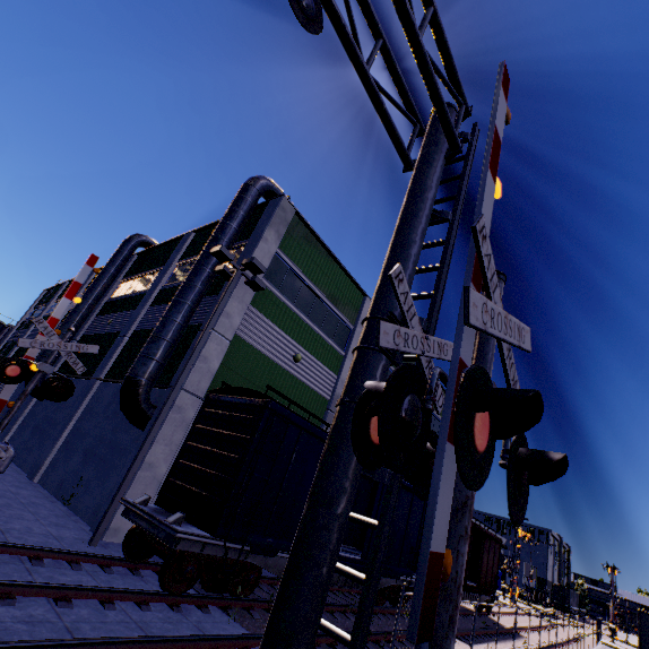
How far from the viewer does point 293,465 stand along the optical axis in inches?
401

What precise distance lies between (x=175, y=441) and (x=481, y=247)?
501 inches

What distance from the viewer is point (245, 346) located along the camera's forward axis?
15.5 meters

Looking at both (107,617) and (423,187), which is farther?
(107,617)

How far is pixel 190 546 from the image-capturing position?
26.1 feet

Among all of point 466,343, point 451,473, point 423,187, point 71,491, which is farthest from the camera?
point 71,491

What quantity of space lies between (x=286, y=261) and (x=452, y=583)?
1622 cm

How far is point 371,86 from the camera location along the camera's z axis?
5110 millimetres

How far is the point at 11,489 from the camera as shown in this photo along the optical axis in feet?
44.0

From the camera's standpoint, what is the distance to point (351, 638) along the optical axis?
3.05 m

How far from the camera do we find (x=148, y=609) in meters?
7.14

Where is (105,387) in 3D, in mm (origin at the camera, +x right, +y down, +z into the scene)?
(-10393, 3018, 17586)

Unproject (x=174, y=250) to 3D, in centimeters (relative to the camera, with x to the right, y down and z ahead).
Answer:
(-905, -448, 2256)

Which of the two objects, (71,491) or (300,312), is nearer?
(71,491)

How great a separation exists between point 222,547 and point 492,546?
2257cm

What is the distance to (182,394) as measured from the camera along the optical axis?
13.0 metres

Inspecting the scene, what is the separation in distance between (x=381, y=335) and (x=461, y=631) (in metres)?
18.5

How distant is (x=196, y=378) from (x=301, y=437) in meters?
5.21

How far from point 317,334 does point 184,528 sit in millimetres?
11967

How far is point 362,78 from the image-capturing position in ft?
16.6

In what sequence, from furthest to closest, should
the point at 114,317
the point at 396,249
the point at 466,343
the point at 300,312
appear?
1. the point at 114,317
2. the point at 300,312
3. the point at 396,249
4. the point at 466,343

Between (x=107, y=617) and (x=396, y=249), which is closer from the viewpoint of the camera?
(x=396, y=249)

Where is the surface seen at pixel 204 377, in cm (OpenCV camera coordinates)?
(-448, 199, 1369)
